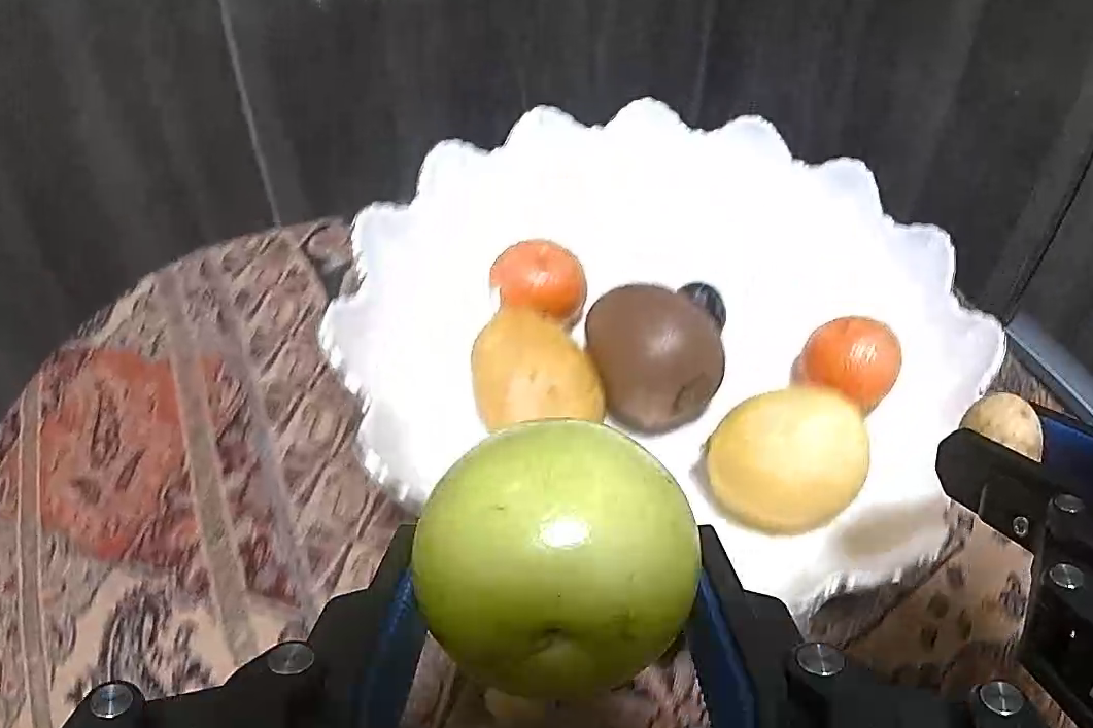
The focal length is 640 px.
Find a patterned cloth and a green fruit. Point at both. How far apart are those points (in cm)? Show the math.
Patterned cloth: at (175, 498), depth ≈ 24.1 cm
Green fruit: at (558, 541), depth ≈ 8.6 cm
Difference in the image plane ≈ 17.1 cm
Depth difference = 24.1 - 8.6 = 15.5 cm
Straight-line distance = sqrt(difference in the image plane^2 + depth difference^2) = sqrt(17.1^2 + 15.5^2) = 23.1 cm
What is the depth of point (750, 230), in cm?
33.1
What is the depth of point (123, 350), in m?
0.296
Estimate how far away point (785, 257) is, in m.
0.322
